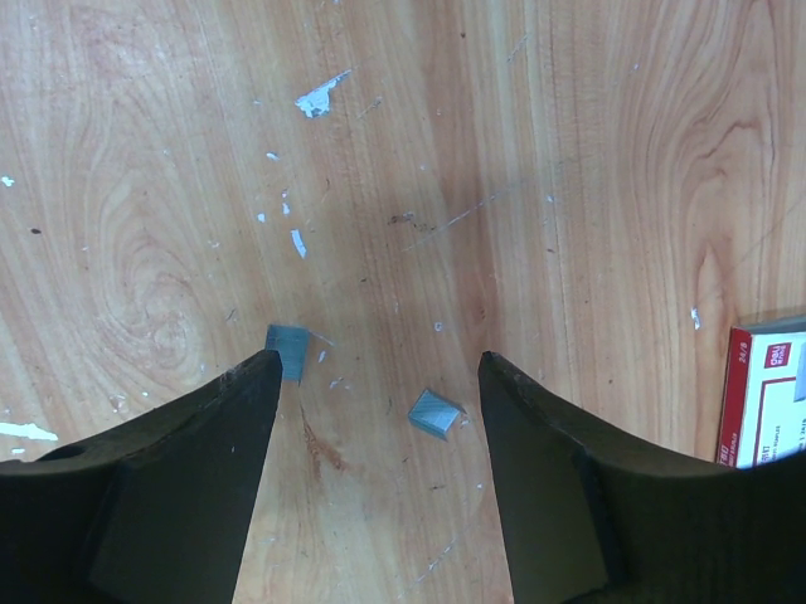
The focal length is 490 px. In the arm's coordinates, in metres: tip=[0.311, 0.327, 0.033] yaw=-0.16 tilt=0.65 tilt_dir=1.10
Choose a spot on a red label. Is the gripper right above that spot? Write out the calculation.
Red label: at (778, 351)
Going straight down, the gripper lands at: (369, 345)
Gap right in the picture ≈ 0.155 m
Gap up in the picture ≈ -0.009 m
Picture right, in the arm's axes = (cos(yaw), sin(yaw)) = (cos(-0.16), sin(-0.16)) = (0.987, -0.159)
Picture up, in the arm's axes = (-sin(yaw), cos(yaw)) = (0.159, 0.987)
Move = gap right × picture right + gap up × picture up = 0.155 × (0.987, -0.159) + (-0.009) × (0.159, 0.987) = (0.152, -0.034) m
Goal = tip + move = (0.311, 0.327) + (0.152, -0.034) = (0.463, 0.293) m
Distance to move = √(0.152² + (-0.034)²) = 0.156 m
Lined up (within 0.02 m)? 0.156 ≥ 0.02, so no
